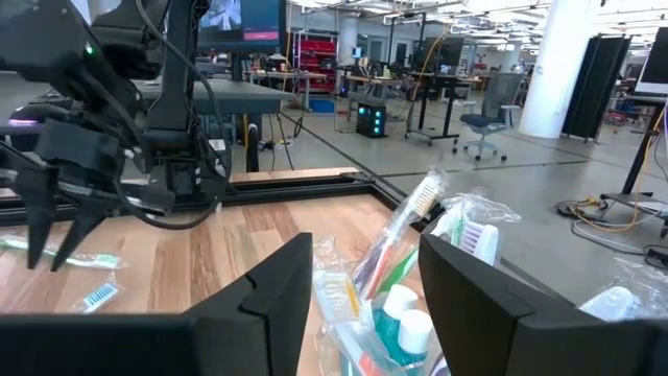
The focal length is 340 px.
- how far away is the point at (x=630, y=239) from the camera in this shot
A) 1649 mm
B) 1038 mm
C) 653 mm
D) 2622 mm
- D
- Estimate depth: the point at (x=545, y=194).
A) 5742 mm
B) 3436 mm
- B
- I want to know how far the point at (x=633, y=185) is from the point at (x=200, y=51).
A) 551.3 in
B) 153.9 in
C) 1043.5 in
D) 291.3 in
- B
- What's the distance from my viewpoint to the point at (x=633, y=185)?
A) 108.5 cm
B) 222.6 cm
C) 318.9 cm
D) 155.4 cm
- C
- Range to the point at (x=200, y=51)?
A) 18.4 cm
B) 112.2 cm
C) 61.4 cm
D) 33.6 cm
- B
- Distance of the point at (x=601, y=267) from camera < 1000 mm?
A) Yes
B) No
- B
